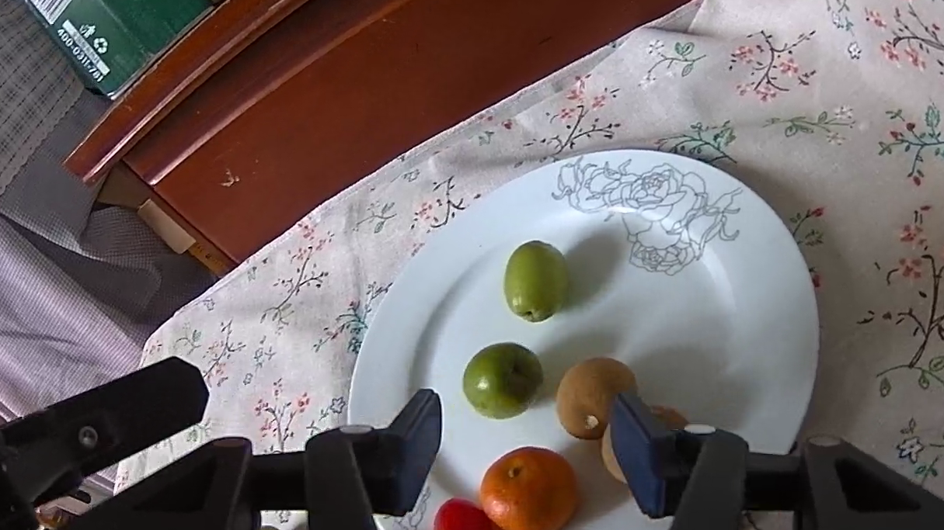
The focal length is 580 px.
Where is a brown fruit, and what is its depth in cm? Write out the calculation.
Location: (587, 392)
Endpoints: (565, 429), (615, 360)
Apparent size = sqrt((615 - 565)**2 + (429 - 360)**2) = 85 px
Physical size ~ 3.0 cm
Depth = focal length * physical size / apparent size = 580 * 3.0 / 85 = 20.5 cm
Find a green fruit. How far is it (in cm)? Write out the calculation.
Location: (505, 375)
Endpoints: (479, 413), (523, 347)
Apparent size = sqrt((523 - 479)**2 + (413 - 347)**2) = 79 px
Physical size ~ 3.0 cm
Depth = focal length * physical size / apparent size = 580 * 3.0 / 79 = 22.0 cm
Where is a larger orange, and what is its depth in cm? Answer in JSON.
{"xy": [531, 493], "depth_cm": 17.7}
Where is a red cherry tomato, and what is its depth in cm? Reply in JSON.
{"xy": [461, 528], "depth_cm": 18.1}
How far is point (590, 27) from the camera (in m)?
0.32
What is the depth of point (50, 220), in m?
0.44
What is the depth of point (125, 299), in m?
0.52
